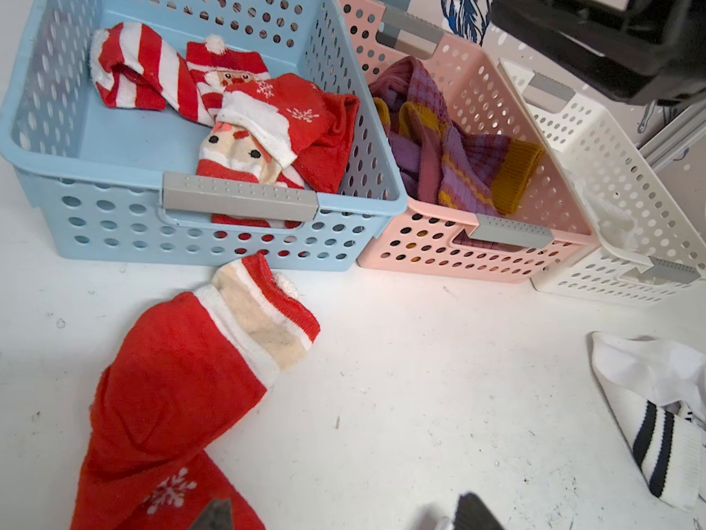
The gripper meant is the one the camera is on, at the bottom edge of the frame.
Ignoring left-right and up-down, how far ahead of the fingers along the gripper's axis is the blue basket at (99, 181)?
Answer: around 11.1 centimeters
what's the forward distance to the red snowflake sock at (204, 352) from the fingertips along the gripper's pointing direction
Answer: around 12.2 centimeters
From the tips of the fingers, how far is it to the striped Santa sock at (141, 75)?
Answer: around 32.0 centimeters
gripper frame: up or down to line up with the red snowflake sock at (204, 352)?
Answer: down
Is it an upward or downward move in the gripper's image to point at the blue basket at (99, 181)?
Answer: up
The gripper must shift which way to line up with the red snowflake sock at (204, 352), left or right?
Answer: left
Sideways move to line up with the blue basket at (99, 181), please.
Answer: 10.7 centimeters to the left
